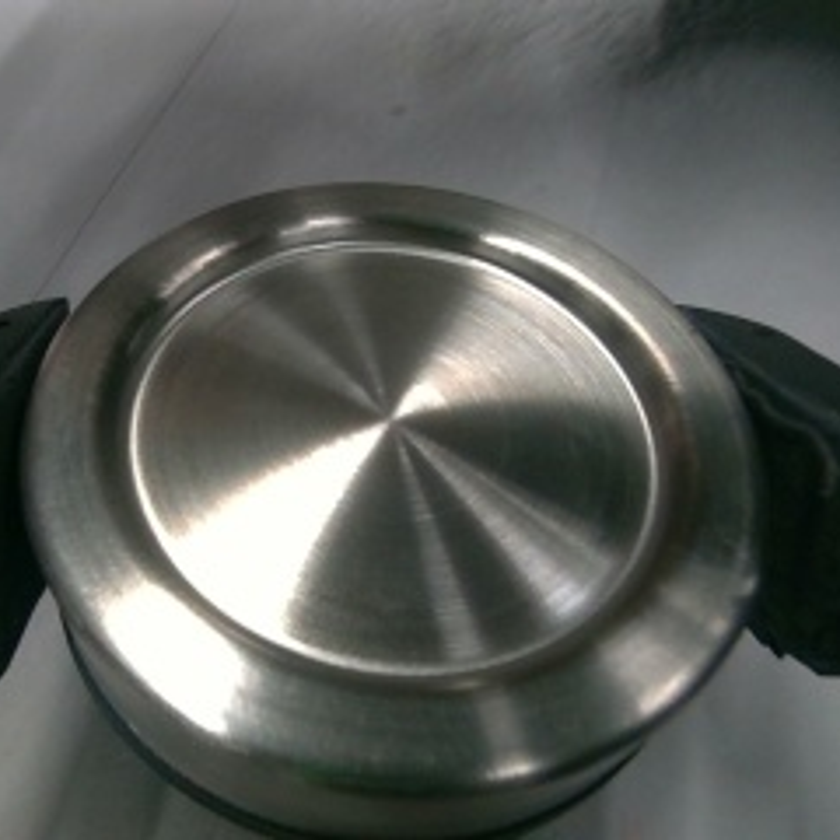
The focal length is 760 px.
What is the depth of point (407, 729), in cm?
6.1
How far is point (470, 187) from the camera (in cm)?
15.1
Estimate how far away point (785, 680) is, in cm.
10.5
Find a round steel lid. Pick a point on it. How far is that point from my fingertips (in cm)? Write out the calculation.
Where the fingertips would meet: pixel (352, 387), depth ≈ 10.8 cm
Round steel lid: pixel (386, 446), depth ≈ 7.8 cm
Ahead = object depth - fingertip depth = 7.8 - 10.8 = -3.0 cm
Right of the fingertips ≈ 0.2 cm
Down from the fingertips ≈ 0.7 cm
Total distance = √(ahead² + right² + down²) = √((-3.0)² + 0.2² + 0.7²) = 3.1 cm
